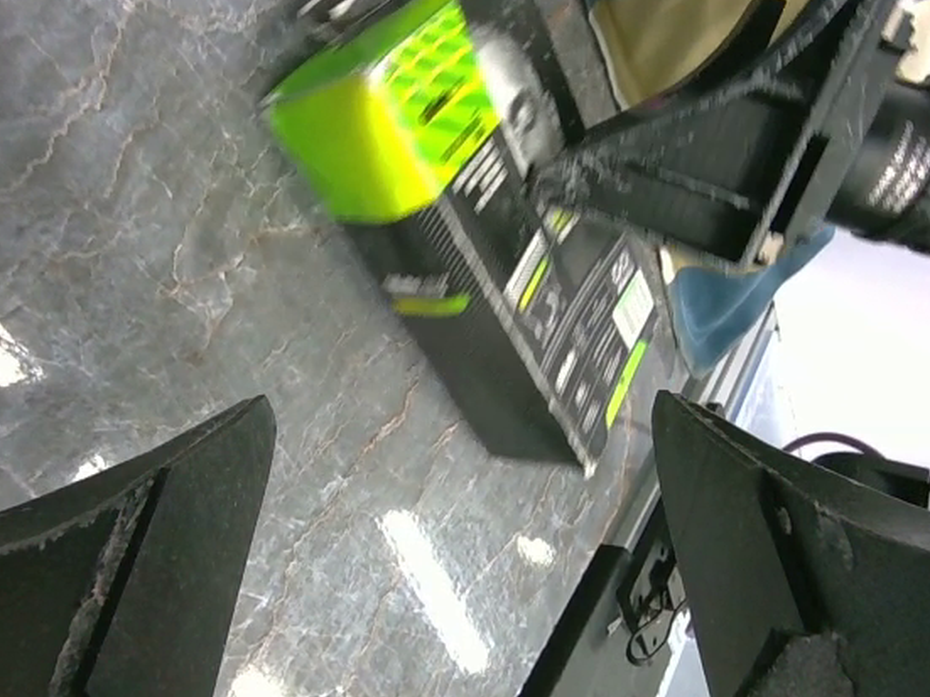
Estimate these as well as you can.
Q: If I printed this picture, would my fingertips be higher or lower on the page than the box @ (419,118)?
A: lower
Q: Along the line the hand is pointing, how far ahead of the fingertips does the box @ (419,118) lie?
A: 9.1 centimetres
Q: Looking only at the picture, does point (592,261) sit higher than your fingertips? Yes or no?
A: yes
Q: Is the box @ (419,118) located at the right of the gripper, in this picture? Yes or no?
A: no
